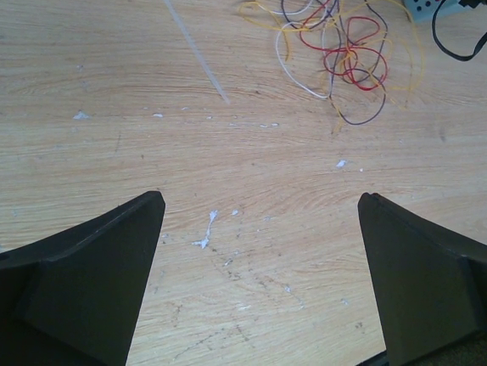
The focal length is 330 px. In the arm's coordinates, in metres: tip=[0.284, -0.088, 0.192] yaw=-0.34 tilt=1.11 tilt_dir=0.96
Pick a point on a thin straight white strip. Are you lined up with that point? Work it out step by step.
Thin straight white strip: pixel (177, 19)
Where the gripper would land if it went straight down: (157, 210)
Gap right in the picture ≈ 0.009 m
Gap up in the picture ≈ 0.194 m
Picture right, in the arm's axes = (cos(yaw), sin(yaw)) = (cos(-0.34), sin(-0.34)) = (0.943, -0.333)
Picture up, in the arm's axes = (-sin(yaw), cos(yaw)) = (0.333, 0.943)
Move = gap right × picture right + gap up × picture up = 0.009 × (0.943, -0.333) + 0.194 × (0.333, 0.943) = (0.073, 0.180) m
Goal = tip + move = (0.284, -0.088) + (0.073, 0.180) = (0.357, 0.092) m
Distance to move = √(0.073² + 0.180²) = 0.194 m
Lined up (within 0.02 m)? 0.194 ≥ 0.02, so no
